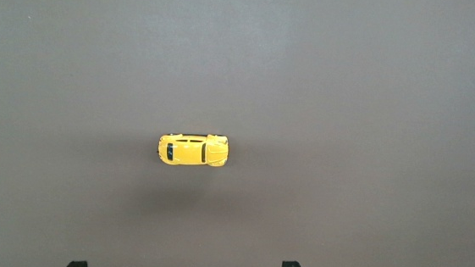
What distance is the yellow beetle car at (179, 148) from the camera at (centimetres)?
Approximately 46.4 cm.
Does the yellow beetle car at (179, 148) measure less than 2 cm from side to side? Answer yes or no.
No
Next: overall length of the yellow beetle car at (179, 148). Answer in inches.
Around 4.0 in, longest side.
